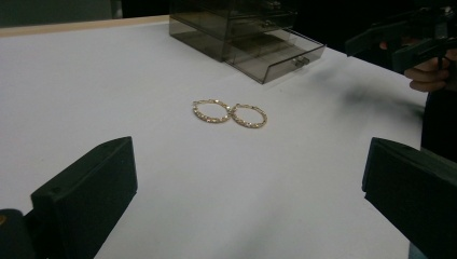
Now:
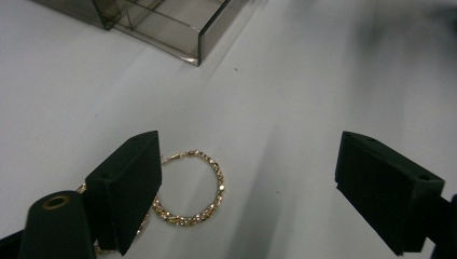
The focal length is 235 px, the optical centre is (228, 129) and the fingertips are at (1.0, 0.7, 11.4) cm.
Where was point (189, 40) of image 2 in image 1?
[262, 73]
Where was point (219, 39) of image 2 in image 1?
[275, 79]
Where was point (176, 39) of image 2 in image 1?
[255, 72]
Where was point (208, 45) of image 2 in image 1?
[269, 77]
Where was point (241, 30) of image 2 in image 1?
[287, 79]
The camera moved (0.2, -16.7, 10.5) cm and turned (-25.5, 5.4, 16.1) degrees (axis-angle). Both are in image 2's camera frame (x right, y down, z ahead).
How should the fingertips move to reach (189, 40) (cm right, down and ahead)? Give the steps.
In image 1: (262, 73)
Lens distortion: small
Corrected for the turn = (262, 73) rotated by (25.5, -5.4, -16.1) degrees = (207, -65)
Shift in y = -65 − 40 = -105 px
Pixels from centre = -65 − 129 = -194 px
Depth = (focal length × move down − pixels from centre × move ahead) / shift = (235 × (-16.7) − (-194) × 10.5) / (-105) = (-3924.5 − (-2037)) / (-105) = -1887.5 / (-105) = 18.0 cm
Right of the camera = (x − centre x) × depth / focal length = (189 − 228) × 18.0 / 235 = -3.0 cm
Down from the camera = (y − centre y) × depth / focal length = (40 − 129) × 18.0 / 235 = -6.8 cm
From the fingertips = (right, down, depth) − fingertips = (-3.0, -6.8, 18.0) − (1.0, 0.7, 11.4) = (-4.0, -7.5, 6.6) cm
Between the fingers? no
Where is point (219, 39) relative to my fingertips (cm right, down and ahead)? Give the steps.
In image 1: (275, 79)
Lens distortion: small
Corrected for the turn = (275, 79) rotated by (25.5, -5.4, -16.1) degrees = (225, -60)
Shift in y = -60 − 39 = -99 px
Pixels from centre = -60 − 129 = -189 px
Depth = (focal length × move down − pixels from centre × move ahead) / shift = (235 × (-16.7) − (-189) × 10.5) / (-99) = (-3924.5 − (-1984.5)) / (-99) = -1940 / (-99) = 19.6 cm
Right of the camera = (x − centre x) × depth / focal length = (219 − 228) × 19.6 / 235 = -0.8 cm
Down from the camera = (y − centre y) × depth / focal length = (39 − 129) × 19.6 / 235 = -7.5 cm
From the fingertips = (right, down, depth) − fingertips = (-0.8, -7.5, 19.6) − (1.0, 0.7, 11.4) = (-1.8, -8.2, 8.2) cm
Between the fingers? no
